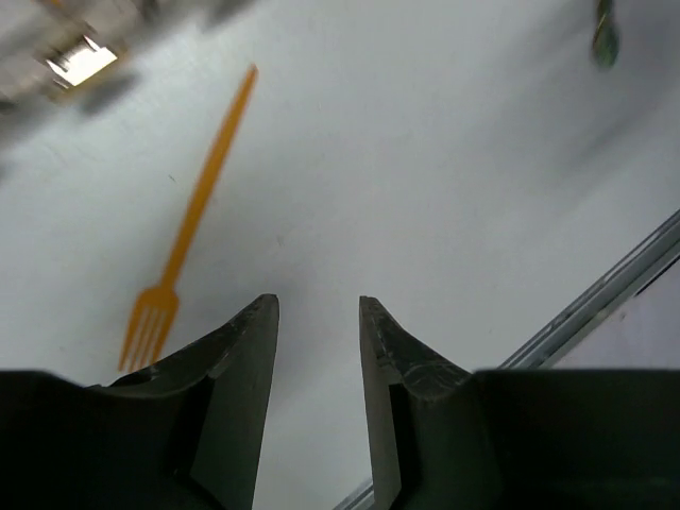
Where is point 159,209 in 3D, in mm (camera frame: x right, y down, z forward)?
(-92, -26, 223)

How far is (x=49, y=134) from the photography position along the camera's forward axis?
0.20 meters

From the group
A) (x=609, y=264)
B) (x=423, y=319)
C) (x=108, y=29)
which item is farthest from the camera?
(x=609, y=264)

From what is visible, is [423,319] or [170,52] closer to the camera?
[170,52]

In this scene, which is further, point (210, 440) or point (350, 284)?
point (350, 284)

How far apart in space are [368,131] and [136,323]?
0.575 feet

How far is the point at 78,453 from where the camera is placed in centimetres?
4.2

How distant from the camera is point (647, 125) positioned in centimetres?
33.6

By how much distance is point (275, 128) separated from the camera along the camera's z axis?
0.766ft

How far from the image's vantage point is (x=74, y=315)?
8.71 inches

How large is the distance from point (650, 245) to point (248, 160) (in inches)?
14.60

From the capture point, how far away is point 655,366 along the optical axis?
0.42 meters

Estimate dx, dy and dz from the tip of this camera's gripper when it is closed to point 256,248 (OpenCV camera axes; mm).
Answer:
(-39, -23, 98)

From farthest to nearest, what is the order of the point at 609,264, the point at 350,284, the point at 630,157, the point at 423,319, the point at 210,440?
the point at 609,264
the point at 630,157
the point at 423,319
the point at 350,284
the point at 210,440

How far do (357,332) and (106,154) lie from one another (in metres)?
0.18

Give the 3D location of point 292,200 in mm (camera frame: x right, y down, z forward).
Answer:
(-23, -35, 248)

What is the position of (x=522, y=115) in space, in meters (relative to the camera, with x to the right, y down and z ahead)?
(0.133, -0.101, 0.290)

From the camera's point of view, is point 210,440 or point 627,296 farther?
point 627,296

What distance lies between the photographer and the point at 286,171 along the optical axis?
24.2cm

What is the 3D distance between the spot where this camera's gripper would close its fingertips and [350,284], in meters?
0.13

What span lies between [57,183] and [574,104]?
0.34m

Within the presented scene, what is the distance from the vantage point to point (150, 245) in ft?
0.74

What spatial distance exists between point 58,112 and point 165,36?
6.2 centimetres

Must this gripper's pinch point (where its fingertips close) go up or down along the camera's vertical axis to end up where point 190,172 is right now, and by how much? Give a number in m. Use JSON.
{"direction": "up", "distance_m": 0.063}

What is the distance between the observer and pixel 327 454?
1.006ft

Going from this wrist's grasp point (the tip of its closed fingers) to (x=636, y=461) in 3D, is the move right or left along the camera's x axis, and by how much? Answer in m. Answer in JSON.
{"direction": "right", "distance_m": 0.027}

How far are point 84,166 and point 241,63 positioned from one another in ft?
0.31
